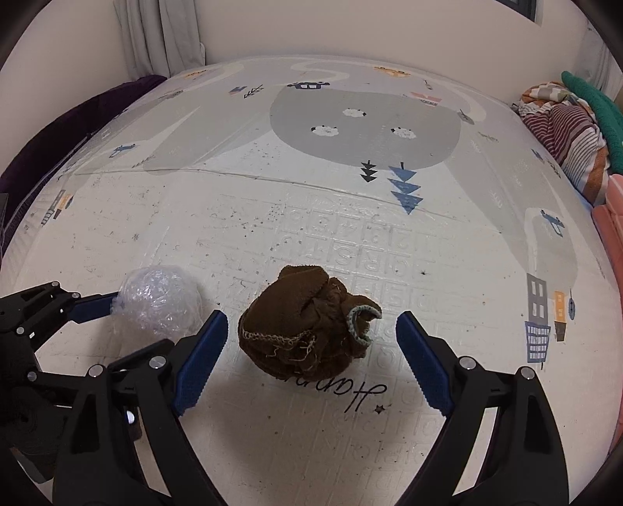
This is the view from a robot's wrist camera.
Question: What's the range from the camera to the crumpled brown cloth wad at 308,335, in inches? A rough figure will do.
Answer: 4 inches.

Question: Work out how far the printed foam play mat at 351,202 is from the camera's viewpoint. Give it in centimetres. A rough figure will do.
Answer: 23 centimetres.

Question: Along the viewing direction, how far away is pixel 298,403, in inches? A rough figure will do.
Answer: 6 inches.

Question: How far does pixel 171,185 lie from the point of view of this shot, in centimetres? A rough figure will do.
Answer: 25 centimetres.

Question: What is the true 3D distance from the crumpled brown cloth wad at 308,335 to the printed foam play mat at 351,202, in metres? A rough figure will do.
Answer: 0.16 metres.

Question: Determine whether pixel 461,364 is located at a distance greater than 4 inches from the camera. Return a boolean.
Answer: False

